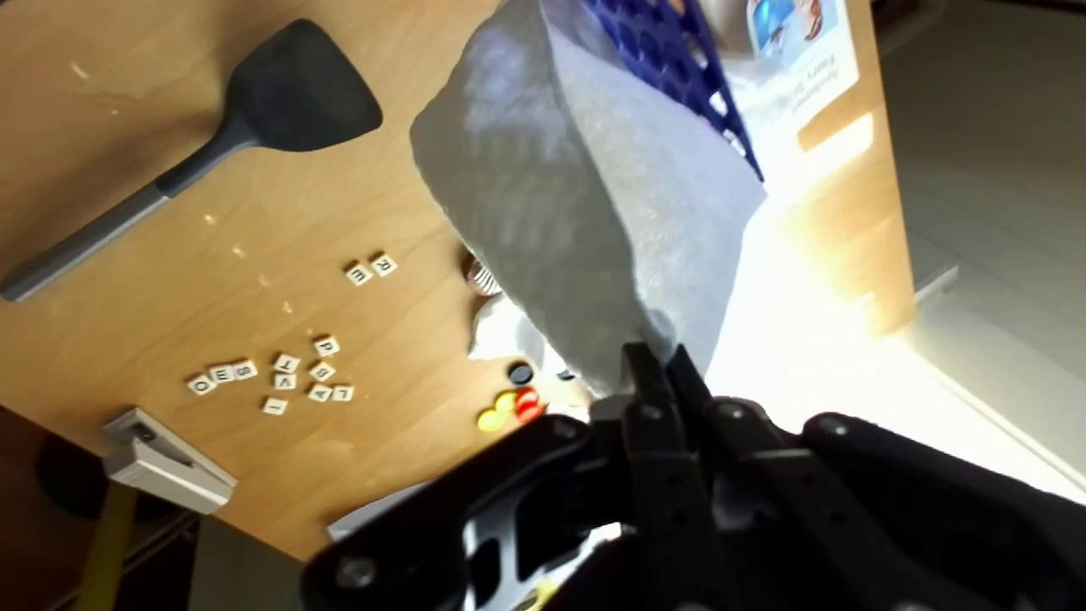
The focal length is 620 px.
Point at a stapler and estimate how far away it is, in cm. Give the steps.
Location: (170, 464)
Endpoints: (107, 429), (216, 511)
Size in the image = sqrt((216 - 107)^2 + (511 - 429)^2) = 136 px
Actual size ≈ 14.0 cm
Depth = focal length * actual size / size in the image = 620 * 14.0 / 136 = 63.8 cm
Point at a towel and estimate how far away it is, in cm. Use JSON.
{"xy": [543, 186], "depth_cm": 17.6}
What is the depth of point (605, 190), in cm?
16.7
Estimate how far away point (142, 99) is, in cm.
47.6
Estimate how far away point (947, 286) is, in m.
1.071
